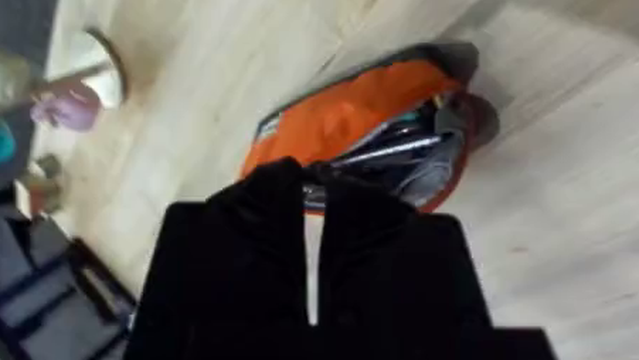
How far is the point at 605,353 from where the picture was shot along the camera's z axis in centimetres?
41.6

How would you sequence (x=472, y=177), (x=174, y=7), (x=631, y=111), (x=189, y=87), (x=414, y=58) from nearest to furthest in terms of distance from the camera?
1. (x=631, y=111)
2. (x=414, y=58)
3. (x=472, y=177)
4. (x=174, y=7)
5. (x=189, y=87)

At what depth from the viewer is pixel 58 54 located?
0.69 metres

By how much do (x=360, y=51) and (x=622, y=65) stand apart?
18.0 centimetres

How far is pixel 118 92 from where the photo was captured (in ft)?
2.08

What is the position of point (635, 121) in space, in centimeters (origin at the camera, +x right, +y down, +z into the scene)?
(19.0, -3.6, 31.3)

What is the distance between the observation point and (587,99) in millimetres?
323

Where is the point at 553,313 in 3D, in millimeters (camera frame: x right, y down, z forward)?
(186, 106, 426)

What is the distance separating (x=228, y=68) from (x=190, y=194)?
22.4 cm

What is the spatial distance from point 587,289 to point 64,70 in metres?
0.68

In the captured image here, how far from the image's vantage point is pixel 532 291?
42.6cm

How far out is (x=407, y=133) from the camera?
36.4cm

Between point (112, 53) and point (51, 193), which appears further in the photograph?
point (51, 193)

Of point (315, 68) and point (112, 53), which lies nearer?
point (315, 68)

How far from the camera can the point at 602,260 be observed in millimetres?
375

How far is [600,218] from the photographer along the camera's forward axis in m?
0.36

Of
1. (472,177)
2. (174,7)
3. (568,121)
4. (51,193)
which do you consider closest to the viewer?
(568,121)

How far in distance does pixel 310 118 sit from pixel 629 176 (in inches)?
8.32

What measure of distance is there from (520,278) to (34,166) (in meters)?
0.81

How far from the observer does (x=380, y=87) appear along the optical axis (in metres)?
0.33

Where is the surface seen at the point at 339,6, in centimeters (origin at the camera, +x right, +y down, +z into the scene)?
(1.5, -13.4, 39.3)

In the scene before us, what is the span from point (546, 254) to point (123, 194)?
61.2 centimetres

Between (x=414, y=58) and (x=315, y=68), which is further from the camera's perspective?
(x=315, y=68)
